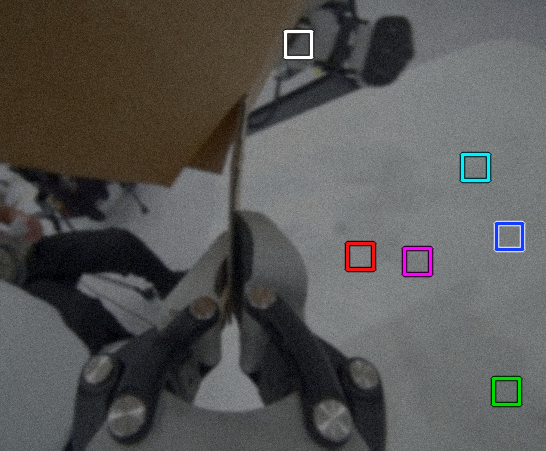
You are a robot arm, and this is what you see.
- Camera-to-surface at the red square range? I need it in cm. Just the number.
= 32.0
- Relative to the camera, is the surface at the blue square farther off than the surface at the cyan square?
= no
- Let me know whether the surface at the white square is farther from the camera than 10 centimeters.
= yes
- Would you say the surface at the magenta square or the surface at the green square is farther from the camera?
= surface at the magenta square
